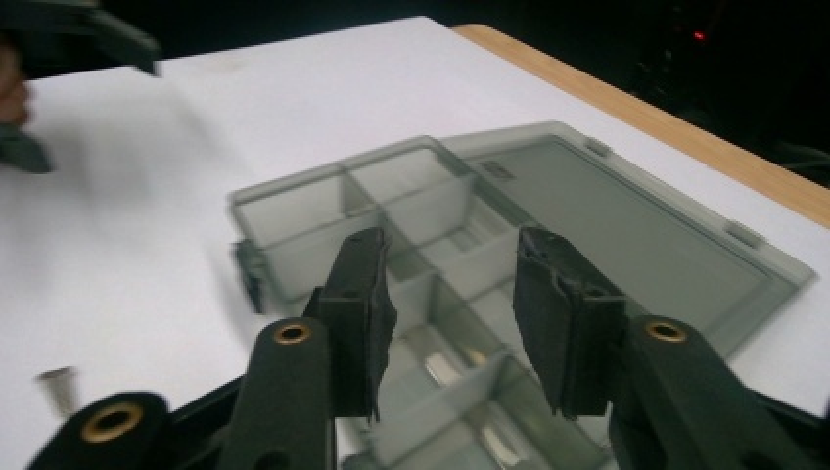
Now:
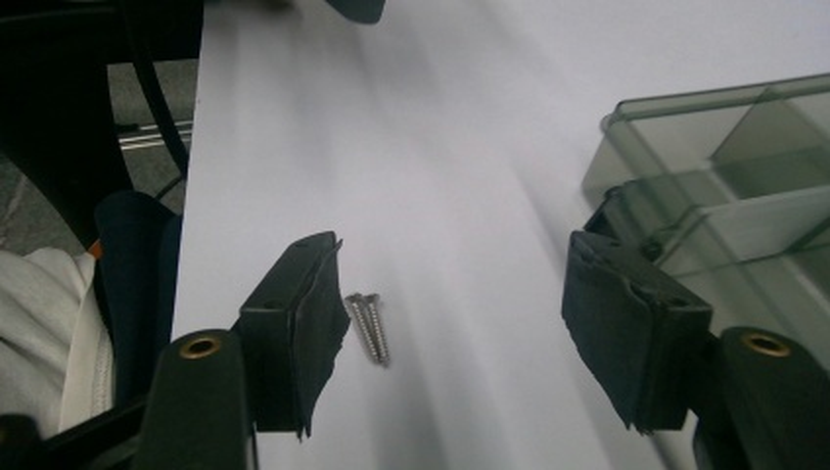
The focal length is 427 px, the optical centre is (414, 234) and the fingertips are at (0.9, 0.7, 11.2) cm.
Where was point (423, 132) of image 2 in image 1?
[131, 233]
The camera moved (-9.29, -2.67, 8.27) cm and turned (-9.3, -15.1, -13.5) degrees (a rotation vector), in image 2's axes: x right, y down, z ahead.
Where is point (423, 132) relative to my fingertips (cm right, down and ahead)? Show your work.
Same point in image 1: (131, 233)
Lens distortion: small
Without the rotation = (131, 233) rotated by (9.3, 15.1, 13.5) degrees = (281, 120)
Shift in x = 281 - 423 = -142 px
Pixels from centre = 281 - 414 = -133 px
Depth = (focal length * move right - pixels from centre * move ahead) / shift = (427 * (-9.29) - (-133) * 8.27) / (-142) = (-3966.83 - (-1099.91)) / (-142) = -2866.92 / (-142) = 20.2 cm
Right of the camera = (x - centre x) * depth / focal length = (423 - 414) * 20.2 / 427 = 0.4 cm
Down from the camera = (y - centre y) * depth / focal length = (132 - 234) * 20.2 / 427 = -4.8 cm
From the fingertips = (right, down, depth) - fingertips = (0.4, -4.8, 20.2) - (0.9, 0.7, 11.2) = (-0.5, -5.5, 9.0) cm
Between the fingers? no
